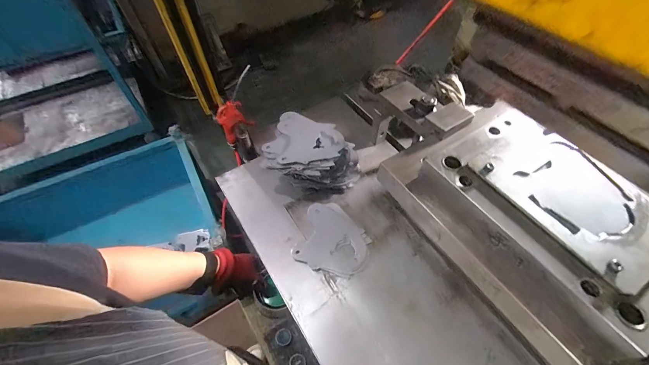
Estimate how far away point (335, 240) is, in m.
0.584
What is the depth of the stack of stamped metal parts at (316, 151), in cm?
64.7
